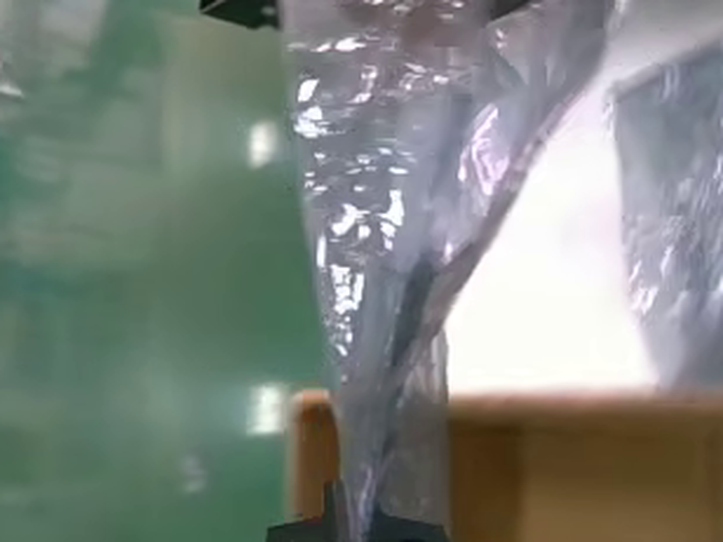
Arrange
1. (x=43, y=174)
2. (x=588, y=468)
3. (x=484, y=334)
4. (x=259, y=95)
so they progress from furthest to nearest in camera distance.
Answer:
1. (x=43, y=174)
2. (x=259, y=95)
3. (x=484, y=334)
4. (x=588, y=468)

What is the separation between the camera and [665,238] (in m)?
0.465

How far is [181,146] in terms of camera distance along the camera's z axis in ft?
9.570

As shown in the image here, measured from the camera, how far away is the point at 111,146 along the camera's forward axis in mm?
3410

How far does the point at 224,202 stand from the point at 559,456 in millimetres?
2201

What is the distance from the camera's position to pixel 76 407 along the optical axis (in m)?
3.287

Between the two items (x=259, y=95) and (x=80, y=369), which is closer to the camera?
(x=259, y=95)

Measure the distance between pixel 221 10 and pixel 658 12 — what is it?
0.272m

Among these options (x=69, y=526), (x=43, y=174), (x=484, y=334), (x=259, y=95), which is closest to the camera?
(x=484, y=334)

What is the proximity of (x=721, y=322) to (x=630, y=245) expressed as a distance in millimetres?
70

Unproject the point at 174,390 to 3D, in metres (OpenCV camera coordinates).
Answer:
(-0.546, 0.345, 2.712)

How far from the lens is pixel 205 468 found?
2514 mm

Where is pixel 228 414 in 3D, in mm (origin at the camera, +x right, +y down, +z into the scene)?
(-350, 371, 2454)

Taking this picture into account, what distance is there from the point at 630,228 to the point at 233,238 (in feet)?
7.003

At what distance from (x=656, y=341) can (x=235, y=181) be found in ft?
7.221

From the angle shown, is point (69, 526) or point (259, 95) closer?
point (259, 95)

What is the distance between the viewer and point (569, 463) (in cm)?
51.7

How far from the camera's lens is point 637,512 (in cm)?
48.1

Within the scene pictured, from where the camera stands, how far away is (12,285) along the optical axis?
4.103m

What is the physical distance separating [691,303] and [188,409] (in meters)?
2.301

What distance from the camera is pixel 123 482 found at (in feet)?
9.489

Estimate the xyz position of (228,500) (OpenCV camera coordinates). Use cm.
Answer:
(-34.0, 57.9, 239.6)
